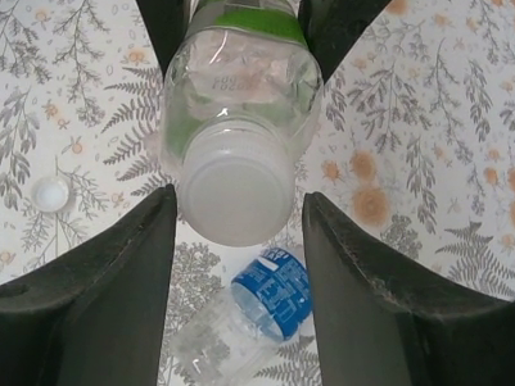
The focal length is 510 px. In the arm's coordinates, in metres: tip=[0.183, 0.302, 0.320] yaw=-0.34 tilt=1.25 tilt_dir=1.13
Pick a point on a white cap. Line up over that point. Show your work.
White cap: pixel (231, 190)
Where the gripper would land: (238, 202)
Offset right in the picture ≈ -0.005 m
Offset up in the picture ≈ 0.000 m
Picture right, in the arm's axes = (cos(yaw), sin(yaw)) = (cos(-0.34), sin(-0.34)) = (0.943, -0.333)
Picture up, in the arm's axes = (-sin(yaw), cos(yaw)) = (0.333, 0.943)
Move = offset right · picture right + offset up · picture up = -0.005 · (0.943, -0.333) + 0.000 · (0.333, 0.943) = (-0.005, 0.002) m
New position = tip + move = (0.183, 0.302) + (-0.005, 0.002) = (0.178, 0.304) m
Distance to move = √((-0.005)² + 0.002²) = 0.005 m
Lined up before the move (within 0.02 m)? 0.005 < 0.02, so yes
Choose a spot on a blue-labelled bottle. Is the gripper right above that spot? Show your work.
Blue-labelled bottle: pixel (270, 298)
Where the gripper would land: (238, 202)
Offset right in the picture ≈ 0.100 m
Offset up in the picture ≈ -0.011 m
Picture right, in the arm's axes = (cos(yaw), sin(yaw)) = (cos(-0.34), sin(-0.34)) = (0.943, -0.333)
Picture up, in the arm's axes = (-sin(yaw), cos(yaw)) = (0.333, 0.943)
Move = offset right · picture right + offset up · picture up = 0.100 · (0.943, -0.333) + (-0.011) · (0.333, 0.943) = (0.091, -0.044) m
New position = tip + move = (0.183, 0.302) + (0.091, -0.044) = (0.274, 0.258) m
Distance to move = √(0.091² + (-0.044)²) = 0.101 m
Lined up (within 0.02 m)? 0.101 ≥ 0.02, so no
